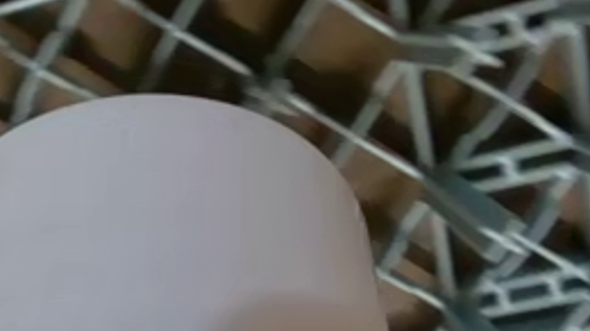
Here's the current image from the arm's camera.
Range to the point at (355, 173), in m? approximately 0.305m
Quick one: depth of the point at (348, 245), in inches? approximately 3.8in
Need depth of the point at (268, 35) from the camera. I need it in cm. approximately 29.2cm
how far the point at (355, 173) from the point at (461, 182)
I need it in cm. approximately 4.7cm
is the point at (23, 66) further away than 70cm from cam no
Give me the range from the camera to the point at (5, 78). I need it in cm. approximately 28.6cm
